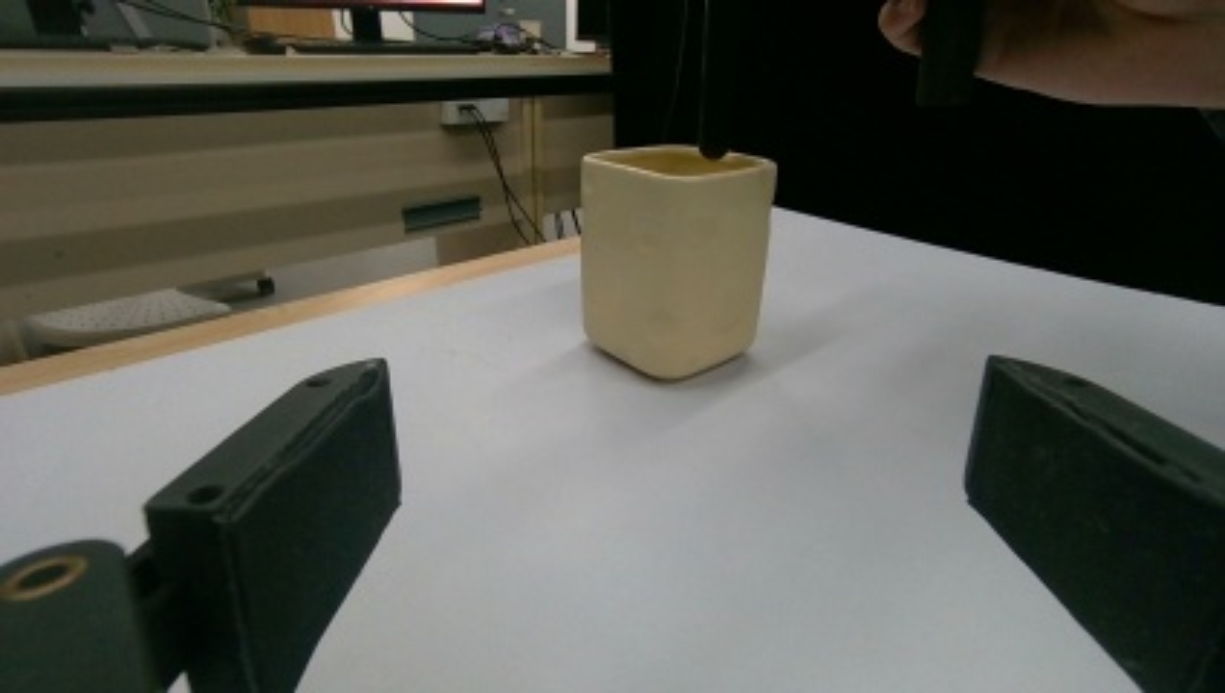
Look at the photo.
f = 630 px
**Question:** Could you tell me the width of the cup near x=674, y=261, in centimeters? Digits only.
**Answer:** 9.9

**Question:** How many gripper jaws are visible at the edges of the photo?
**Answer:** There are two gripper jaws.

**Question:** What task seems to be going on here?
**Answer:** Putting a dark stick into a container

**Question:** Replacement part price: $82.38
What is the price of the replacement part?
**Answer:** $82.38

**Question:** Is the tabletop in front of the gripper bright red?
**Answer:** No, the tabletop is white or light grey, not red.

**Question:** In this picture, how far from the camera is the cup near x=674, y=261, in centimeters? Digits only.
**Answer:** 29.9

